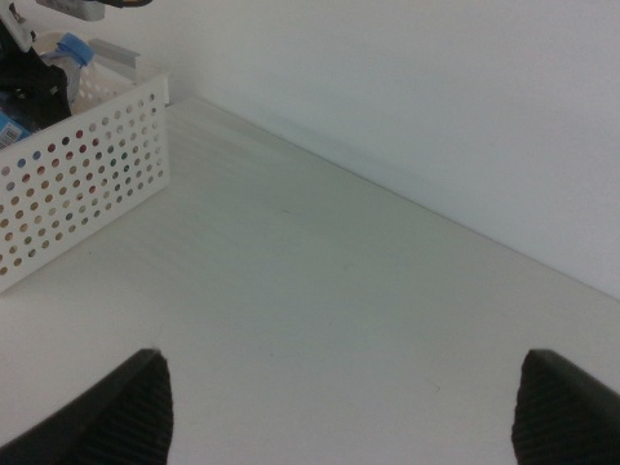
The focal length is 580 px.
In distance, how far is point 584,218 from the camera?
55.8 cm

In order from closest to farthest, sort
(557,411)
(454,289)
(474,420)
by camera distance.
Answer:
(557,411) → (474,420) → (454,289)

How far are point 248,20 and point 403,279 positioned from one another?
38.4 centimetres

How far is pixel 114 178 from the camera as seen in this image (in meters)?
0.613

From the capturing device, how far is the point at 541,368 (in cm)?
10.6

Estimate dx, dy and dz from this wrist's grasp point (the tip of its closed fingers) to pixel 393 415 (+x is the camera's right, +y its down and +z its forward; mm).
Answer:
(59, 116, 354)

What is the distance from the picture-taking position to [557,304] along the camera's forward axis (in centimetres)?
57.1

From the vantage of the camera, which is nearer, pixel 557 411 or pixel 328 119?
pixel 557 411

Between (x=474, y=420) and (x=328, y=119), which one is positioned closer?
(x=474, y=420)

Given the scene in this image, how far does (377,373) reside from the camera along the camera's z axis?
502 millimetres

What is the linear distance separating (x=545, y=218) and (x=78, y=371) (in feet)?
1.510

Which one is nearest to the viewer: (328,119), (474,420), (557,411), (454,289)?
(557,411)

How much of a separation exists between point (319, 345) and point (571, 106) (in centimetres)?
30.7

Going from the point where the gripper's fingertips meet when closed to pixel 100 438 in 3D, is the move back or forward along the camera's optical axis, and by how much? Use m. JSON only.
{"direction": "back", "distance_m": 0.035}

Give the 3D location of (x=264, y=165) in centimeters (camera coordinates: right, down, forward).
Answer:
(-5.9, -8.5, 74.8)

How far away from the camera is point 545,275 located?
601 mm

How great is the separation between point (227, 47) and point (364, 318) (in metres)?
0.432

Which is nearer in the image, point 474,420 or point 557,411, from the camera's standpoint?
point 557,411

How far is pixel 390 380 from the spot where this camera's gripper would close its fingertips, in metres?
0.396

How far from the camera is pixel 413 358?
20.33 inches

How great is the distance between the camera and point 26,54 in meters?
0.517

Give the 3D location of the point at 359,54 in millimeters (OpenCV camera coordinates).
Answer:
(54, -194, 639)

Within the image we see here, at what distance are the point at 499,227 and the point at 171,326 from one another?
13.98 inches

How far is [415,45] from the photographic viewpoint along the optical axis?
586 mm

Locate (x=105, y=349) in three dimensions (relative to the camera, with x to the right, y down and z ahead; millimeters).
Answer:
(-180, 103, 518)

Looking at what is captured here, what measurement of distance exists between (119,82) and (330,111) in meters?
0.251

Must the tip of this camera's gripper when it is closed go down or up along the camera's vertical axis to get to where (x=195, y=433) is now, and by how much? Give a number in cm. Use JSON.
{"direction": "down", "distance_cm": 12.5}
